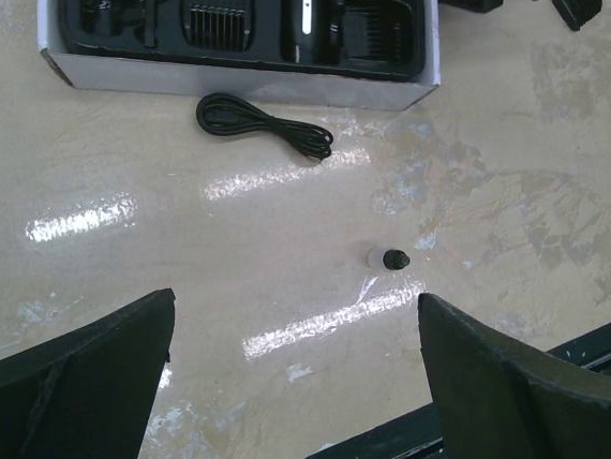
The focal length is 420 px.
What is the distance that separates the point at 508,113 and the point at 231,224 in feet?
0.950

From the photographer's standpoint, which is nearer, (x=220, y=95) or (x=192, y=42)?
(x=192, y=42)

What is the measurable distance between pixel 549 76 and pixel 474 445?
1.430 feet

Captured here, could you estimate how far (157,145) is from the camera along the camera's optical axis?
1.069 feet

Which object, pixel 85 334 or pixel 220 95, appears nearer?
pixel 85 334

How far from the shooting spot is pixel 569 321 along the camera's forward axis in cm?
41.1

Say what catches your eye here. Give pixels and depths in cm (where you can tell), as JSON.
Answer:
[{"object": "cord", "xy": [264, 126]}, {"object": "worktop", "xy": [504, 182], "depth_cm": 39.8}, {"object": "clipper", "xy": [302, 5], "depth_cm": 30.8}, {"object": "box", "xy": [246, 82], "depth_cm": 30.9}]

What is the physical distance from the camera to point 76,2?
0.884ft

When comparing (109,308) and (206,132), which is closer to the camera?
(109,308)

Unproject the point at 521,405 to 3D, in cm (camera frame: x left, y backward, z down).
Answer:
(-3.9, -7.4, 3.2)

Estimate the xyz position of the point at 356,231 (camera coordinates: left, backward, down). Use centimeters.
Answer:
(-4.4, -36.1, 0.1)

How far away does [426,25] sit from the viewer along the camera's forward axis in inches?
12.66

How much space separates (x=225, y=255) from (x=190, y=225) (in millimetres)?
36

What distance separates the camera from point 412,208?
37.4cm

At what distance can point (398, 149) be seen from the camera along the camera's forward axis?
1.224 ft

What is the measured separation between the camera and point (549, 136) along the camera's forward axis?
413 millimetres

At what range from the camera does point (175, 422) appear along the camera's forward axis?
0.321m

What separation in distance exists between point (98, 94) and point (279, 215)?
16.5cm
